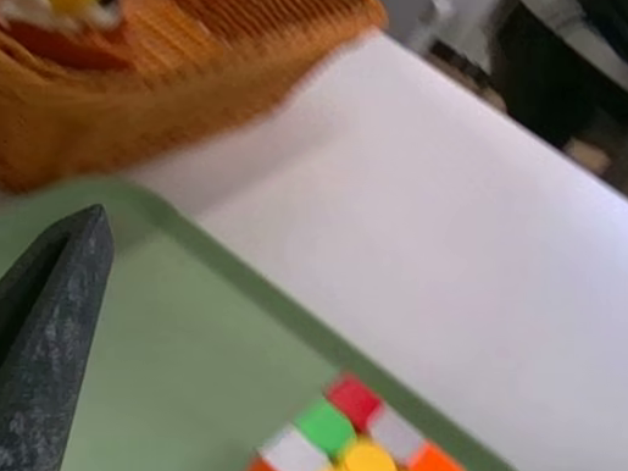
Query: Checking: how far is the surface at (220, 3) from the surface at (271, 354)?
Result: approx. 0.291 m
Query: Tell me which of the surface at (271, 354) and the surface at (273, 183) is more distant from the lens.
Result: the surface at (273, 183)
Query: How far away does the surface at (220, 3) sit from the point where this was shot?
Result: approx. 0.545 m
Query: distance from camera to the surface at (231, 358)?
Result: approx. 0.340 m
Query: distance from camera to the surface at (548, 228)?
Result: approx. 0.560 m
Query: Distance from the surface at (548, 228) to the surface at (273, 183)?
Result: approx. 0.216 m
